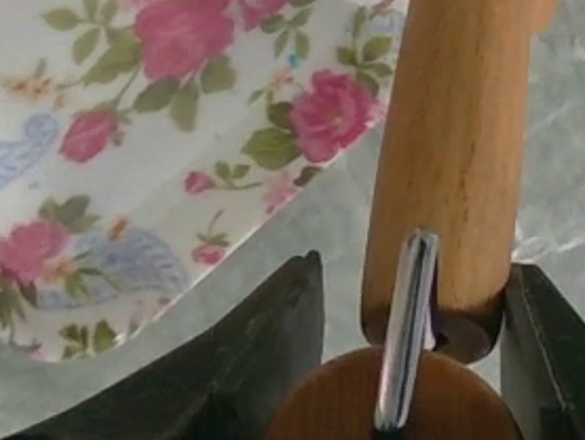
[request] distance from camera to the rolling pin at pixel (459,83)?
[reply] It's roughly 5.5 in from the lens.
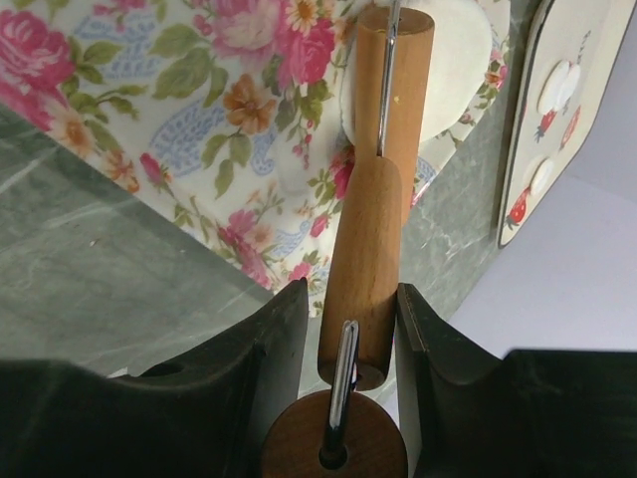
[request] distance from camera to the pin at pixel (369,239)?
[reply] It's roughly 5.5 in from the lens.
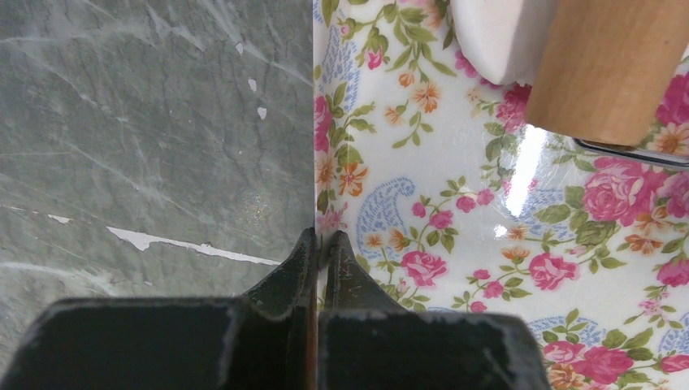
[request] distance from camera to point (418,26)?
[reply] It's roughly 4.6 in from the lens.
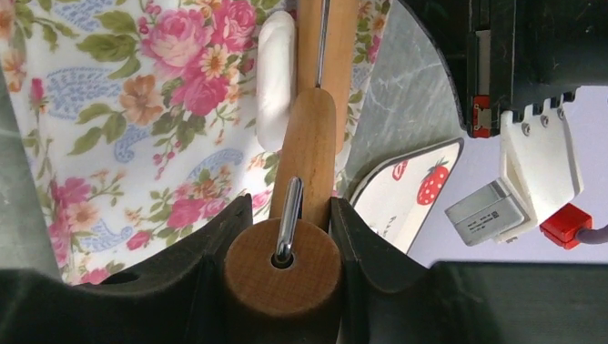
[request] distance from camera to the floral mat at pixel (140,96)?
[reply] It's roughly 7.1 in from the lens.
